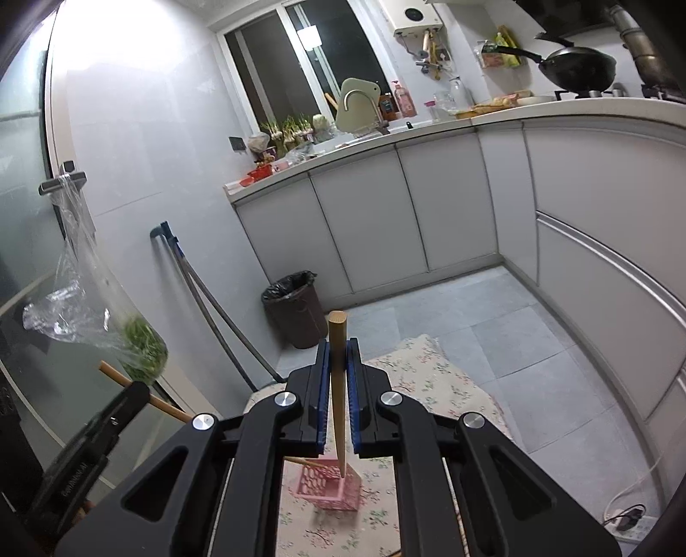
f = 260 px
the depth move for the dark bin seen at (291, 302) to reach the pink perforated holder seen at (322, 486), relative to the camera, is closer
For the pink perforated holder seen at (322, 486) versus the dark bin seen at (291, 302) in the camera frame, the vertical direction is down.
